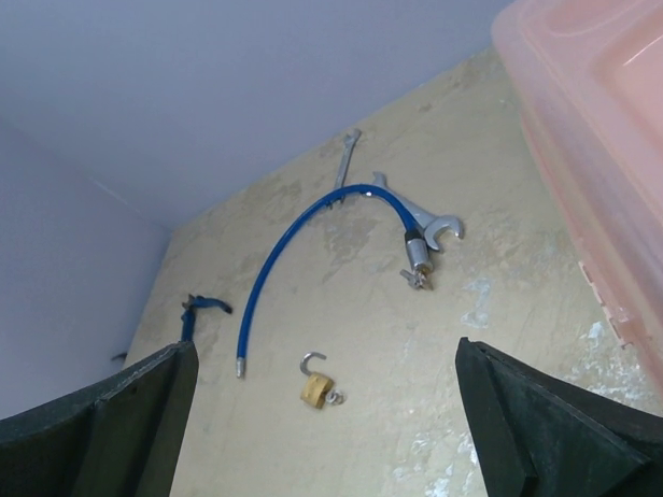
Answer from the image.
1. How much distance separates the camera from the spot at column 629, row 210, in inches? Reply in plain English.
That's 8.2 inches.
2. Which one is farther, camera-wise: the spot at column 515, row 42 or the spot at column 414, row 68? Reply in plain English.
It's the spot at column 414, row 68.
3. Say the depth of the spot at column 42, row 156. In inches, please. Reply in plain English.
The camera is 38.9 inches from the spot at column 42, row 156.
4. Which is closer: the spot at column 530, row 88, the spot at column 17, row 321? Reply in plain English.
The spot at column 530, row 88, by the look of it.
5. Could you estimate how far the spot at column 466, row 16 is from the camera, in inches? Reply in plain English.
It's about 27.0 inches away.
